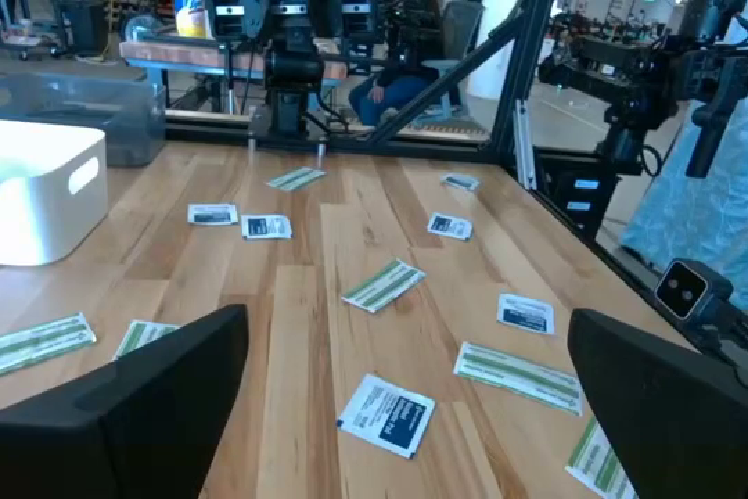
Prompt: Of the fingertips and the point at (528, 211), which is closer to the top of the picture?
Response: the point at (528, 211)

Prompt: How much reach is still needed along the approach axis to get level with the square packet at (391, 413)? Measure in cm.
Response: roughly 13.7 cm

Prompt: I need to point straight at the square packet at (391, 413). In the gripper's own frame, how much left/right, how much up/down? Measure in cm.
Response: left: 0.2 cm / down: 13.8 cm

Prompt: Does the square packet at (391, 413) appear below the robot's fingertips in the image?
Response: yes

